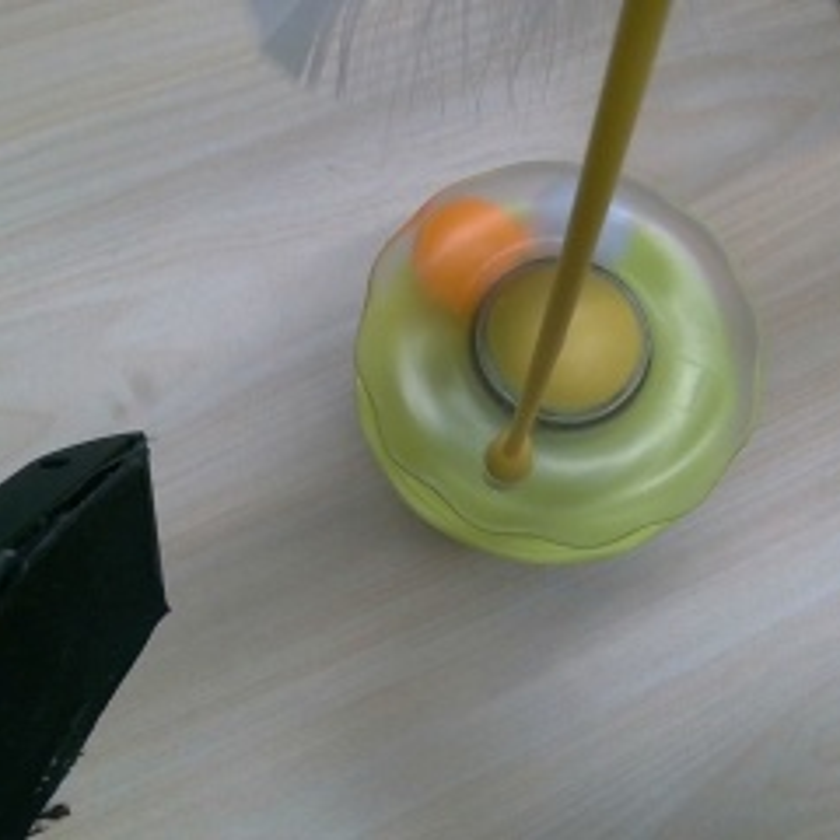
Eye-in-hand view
1. the orange ball broader than 6 cm
Reply YES or NO.
NO
2. Estimate the camera's range to the orange ball. Roughly is fine.
16 cm
